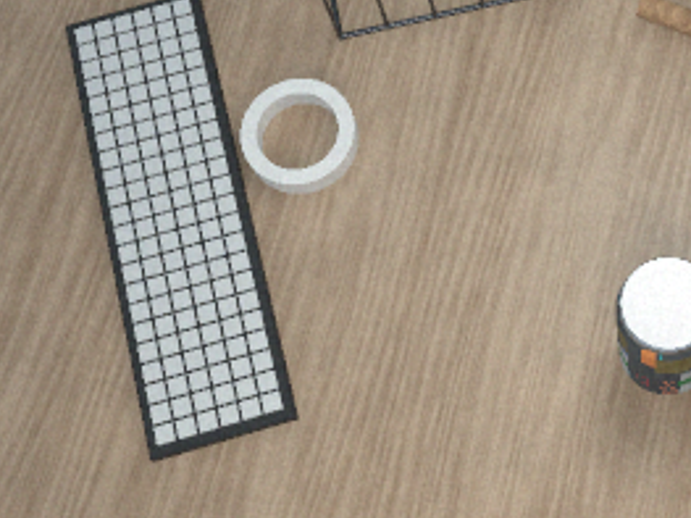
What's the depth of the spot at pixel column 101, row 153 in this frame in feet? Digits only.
5.0

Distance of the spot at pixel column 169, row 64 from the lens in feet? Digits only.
5.0

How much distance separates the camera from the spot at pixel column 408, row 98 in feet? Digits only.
4.9

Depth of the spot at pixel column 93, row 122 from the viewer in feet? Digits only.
5.0

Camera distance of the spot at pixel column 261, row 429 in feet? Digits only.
4.6

